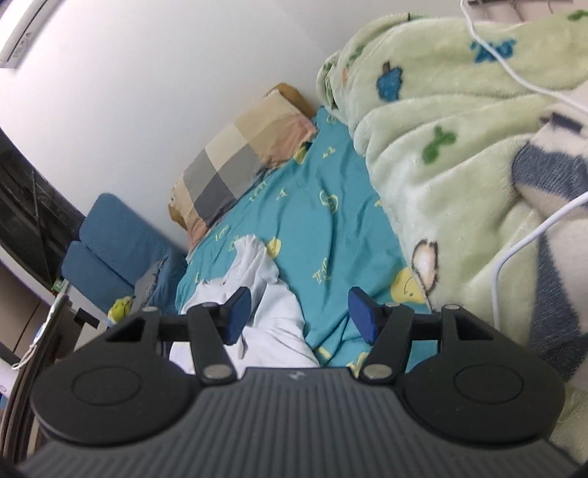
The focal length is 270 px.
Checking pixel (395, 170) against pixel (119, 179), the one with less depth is pixel (395, 170).
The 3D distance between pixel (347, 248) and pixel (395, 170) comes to 23 centimetres.
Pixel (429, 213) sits 21 centimetres from the camera.
